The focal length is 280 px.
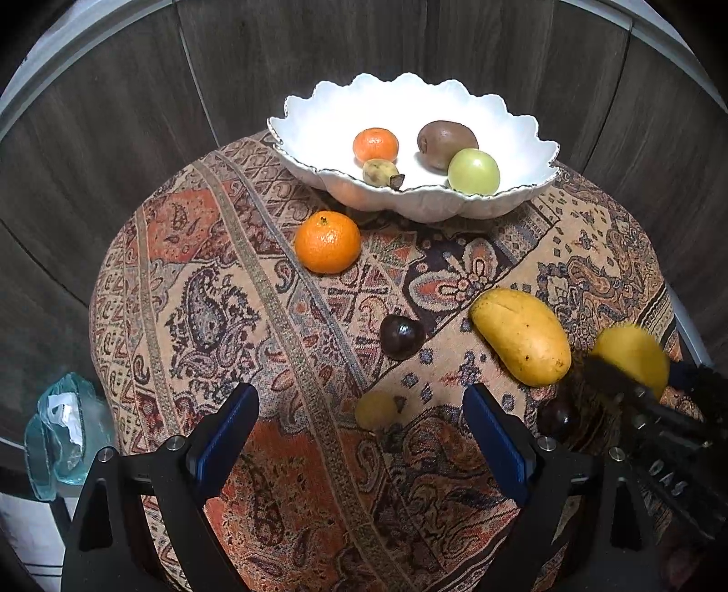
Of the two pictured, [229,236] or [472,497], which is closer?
[472,497]

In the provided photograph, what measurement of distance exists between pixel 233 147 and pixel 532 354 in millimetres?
420

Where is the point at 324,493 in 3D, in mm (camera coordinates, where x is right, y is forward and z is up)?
(-21, 133, -104)

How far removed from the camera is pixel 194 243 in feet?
0.749

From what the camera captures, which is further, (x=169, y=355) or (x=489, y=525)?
(x=169, y=355)

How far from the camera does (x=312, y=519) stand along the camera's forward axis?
124 millimetres

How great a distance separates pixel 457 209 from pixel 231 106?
1.287 feet

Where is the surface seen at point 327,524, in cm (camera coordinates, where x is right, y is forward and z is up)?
(-1.8, 12.3, -12.2)

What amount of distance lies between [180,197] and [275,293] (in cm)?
21.2

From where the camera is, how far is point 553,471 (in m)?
0.054

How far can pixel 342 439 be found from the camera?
5.86 inches

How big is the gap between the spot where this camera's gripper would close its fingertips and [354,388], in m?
0.037

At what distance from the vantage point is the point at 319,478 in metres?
0.137

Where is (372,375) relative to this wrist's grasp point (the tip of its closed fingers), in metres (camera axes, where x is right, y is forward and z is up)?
(0.008, 0.038, -0.006)

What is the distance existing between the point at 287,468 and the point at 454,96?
1.404 feet

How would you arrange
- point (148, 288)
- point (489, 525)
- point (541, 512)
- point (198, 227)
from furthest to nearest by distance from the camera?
point (198, 227)
point (148, 288)
point (489, 525)
point (541, 512)

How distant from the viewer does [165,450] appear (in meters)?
0.063

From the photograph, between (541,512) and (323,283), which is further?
(323,283)

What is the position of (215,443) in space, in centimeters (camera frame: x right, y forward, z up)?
(-4.5, 7.2, -4.2)

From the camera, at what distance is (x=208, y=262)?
0.707 ft

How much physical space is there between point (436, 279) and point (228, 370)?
16.0 centimetres

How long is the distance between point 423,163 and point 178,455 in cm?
30.5

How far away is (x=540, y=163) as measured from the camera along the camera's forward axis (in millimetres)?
201

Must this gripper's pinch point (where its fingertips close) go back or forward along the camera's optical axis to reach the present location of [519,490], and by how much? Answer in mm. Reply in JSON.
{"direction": "back", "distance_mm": 73}

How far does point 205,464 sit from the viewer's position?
2.50 inches

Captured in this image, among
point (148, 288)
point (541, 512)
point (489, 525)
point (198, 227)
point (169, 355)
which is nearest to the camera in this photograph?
point (541, 512)

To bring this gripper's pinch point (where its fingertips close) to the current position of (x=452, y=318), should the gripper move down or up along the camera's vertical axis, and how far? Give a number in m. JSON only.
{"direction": "up", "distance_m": 0.029}
